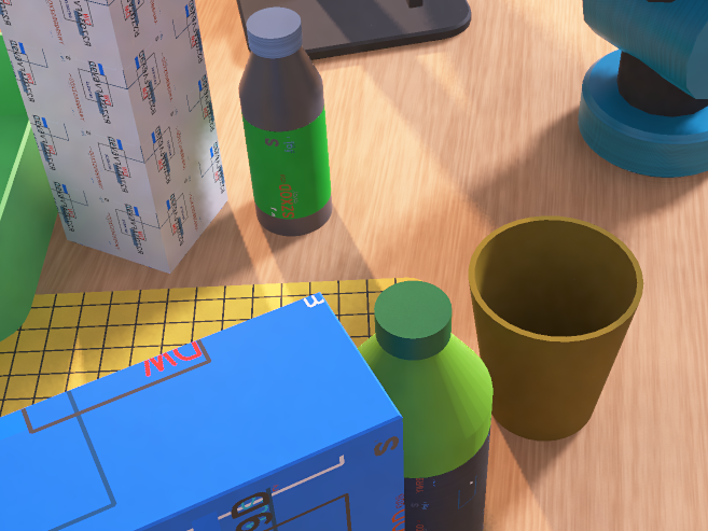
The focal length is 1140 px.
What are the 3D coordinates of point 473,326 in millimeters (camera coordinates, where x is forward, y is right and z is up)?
(650, 68, -35)

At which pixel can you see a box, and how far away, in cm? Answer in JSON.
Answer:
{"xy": [113, 91], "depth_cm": 59.4}

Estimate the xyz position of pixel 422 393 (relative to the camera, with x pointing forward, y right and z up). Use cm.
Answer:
(44.7, 2.7, -5.0)

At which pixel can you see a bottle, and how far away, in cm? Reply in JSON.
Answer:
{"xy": [434, 429], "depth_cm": 45.1}

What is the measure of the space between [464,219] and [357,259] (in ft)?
0.245

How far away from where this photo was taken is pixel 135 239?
680 millimetres

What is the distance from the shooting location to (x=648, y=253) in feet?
2.245

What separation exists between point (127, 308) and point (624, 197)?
315mm

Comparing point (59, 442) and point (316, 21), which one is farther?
point (316, 21)

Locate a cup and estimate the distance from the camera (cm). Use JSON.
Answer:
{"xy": [551, 298], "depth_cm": 60.3}

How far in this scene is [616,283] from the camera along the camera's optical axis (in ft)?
1.860

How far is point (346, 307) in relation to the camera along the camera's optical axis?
0.664m

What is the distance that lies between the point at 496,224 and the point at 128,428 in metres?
0.387

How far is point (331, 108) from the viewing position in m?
0.794

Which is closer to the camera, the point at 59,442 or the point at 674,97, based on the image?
the point at 59,442

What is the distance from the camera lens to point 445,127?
2.540 ft

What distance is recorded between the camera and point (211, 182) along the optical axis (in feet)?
2.310

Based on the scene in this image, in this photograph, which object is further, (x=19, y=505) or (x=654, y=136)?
(x=654, y=136)

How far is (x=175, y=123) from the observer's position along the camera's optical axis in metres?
0.642

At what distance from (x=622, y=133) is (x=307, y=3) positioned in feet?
0.918
